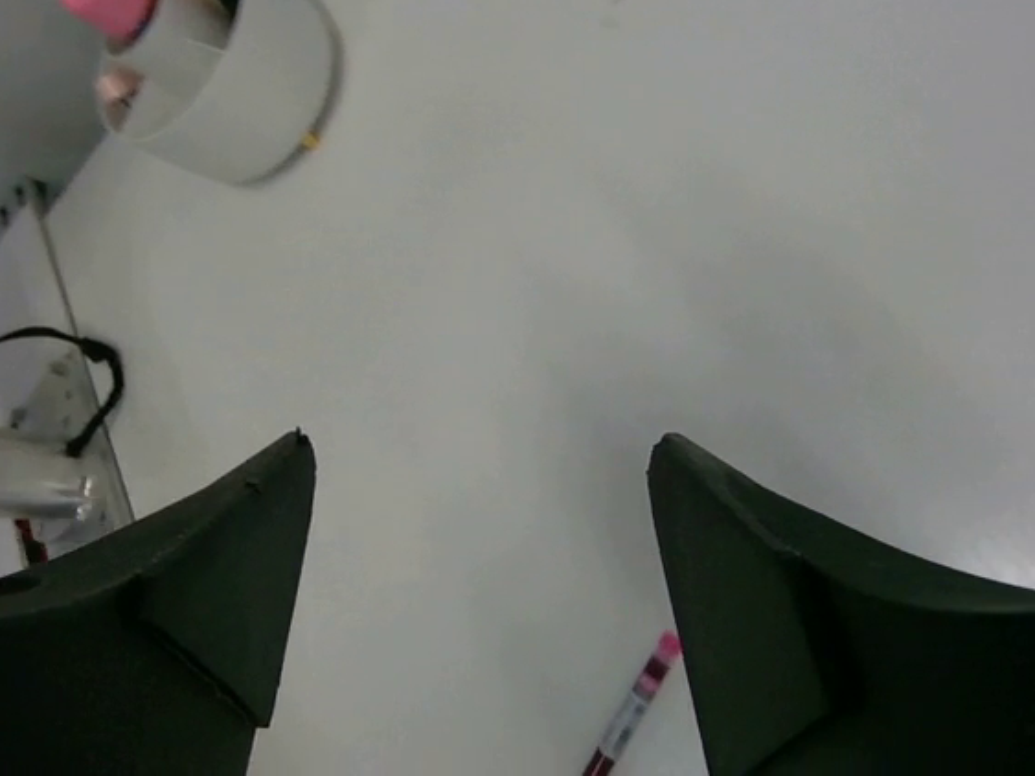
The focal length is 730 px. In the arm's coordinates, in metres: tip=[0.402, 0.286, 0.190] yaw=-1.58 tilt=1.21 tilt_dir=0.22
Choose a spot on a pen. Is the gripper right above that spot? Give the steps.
Pen: pixel (622, 725)
Where the gripper would land: (722, 503)
Gap right in the image ≈ -0.051 m
Gap up in the image ≈ -0.093 m
Image right, in the arm's axes = (cos(yaw), sin(yaw)) = (cos(-1.58), sin(-1.58)) = (-0.009, -1.000)
Image up, in the arm's axes = (-sin(yaw), cos(yaw)) = (1.000, -0.009)
Move = gap right × image right + gap up × image up = -0.051 × (-0.009, -1.000) + (-0.093) × (1.000, -0.009) = (-0.093, 0.052) m
New position = tip + move = (0.402, 0.286) + (-0.093, 0.052) = (0.309, 0.338) m
Distance to move = √((-0.093)² + 0.052²) = 0.107 m
Lined up (within 0.02 m)? 0.107 ≥ 0.02, so no
